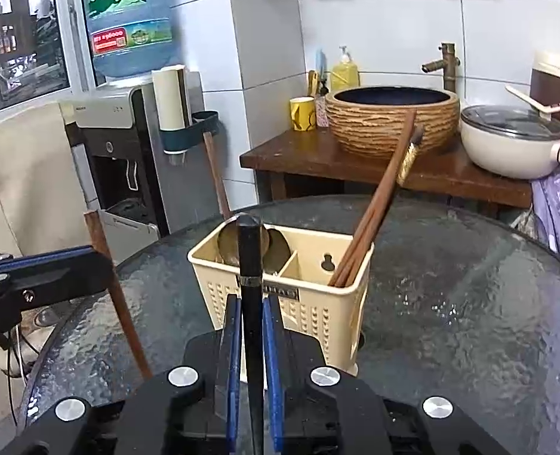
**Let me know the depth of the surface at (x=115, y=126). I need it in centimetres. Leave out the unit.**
93.1

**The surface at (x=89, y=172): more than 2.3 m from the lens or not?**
no

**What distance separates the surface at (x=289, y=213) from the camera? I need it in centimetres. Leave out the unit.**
69.6

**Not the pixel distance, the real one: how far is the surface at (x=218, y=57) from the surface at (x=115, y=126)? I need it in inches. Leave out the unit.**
14.4

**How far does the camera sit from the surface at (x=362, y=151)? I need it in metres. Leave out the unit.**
0.915

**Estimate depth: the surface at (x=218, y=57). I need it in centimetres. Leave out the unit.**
99.8

